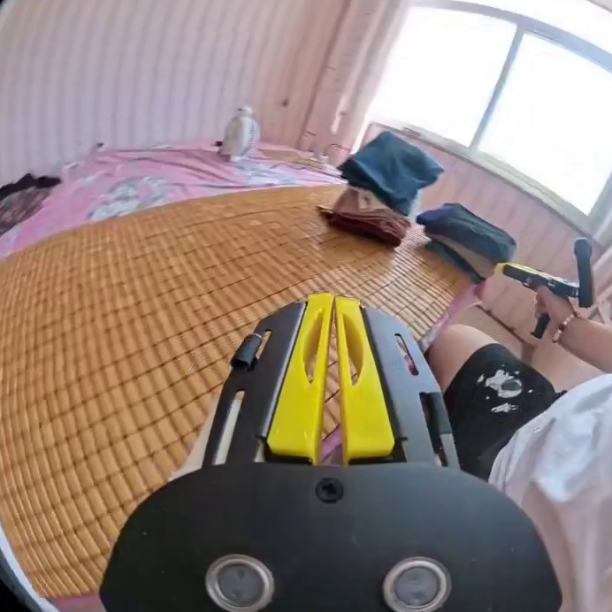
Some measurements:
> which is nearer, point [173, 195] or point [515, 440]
point [515, 440]
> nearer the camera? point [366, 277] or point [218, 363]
point [218, 363]
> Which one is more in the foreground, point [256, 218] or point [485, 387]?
point [485, 387]
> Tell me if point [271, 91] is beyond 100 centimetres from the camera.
yes
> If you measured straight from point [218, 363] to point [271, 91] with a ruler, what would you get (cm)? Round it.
232 centimetres
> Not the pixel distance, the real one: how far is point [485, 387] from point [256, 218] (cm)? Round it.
81 centimetres
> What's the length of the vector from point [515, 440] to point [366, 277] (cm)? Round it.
53 centimetres
